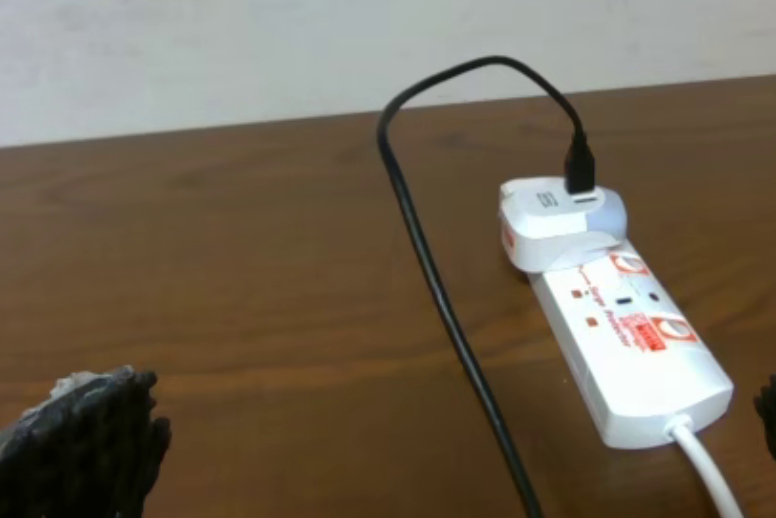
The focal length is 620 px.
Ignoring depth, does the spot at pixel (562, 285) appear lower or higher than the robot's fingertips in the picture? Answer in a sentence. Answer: In the picture, the spot at pixel (562, 285) appears higher than the robot's fingertips.
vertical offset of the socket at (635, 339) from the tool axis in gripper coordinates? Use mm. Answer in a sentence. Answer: In gripper coordinates, the vertical correction needed to align with the socket at (635, 339) is 118 millimetres down.
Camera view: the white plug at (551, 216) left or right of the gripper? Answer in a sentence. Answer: To center on the white plug at (551, 216), the arm must translate right.
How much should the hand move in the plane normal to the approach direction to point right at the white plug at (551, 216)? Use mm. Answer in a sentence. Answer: The in-plane displacement from the gripper axis to the white plug at (551, 216) amounts to 57 millimetres right and 84 millimetres down.
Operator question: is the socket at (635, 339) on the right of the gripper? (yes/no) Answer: yes
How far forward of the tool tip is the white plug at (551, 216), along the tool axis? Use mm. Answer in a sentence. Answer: In the pointing direction, the distance still to close between the jaws and the white plug at (551, 216) is 237 millimetres.
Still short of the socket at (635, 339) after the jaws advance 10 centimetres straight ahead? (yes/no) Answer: yes
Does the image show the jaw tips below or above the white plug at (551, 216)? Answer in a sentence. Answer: In the image, the jaw tips are below the white plug at (551, 216).
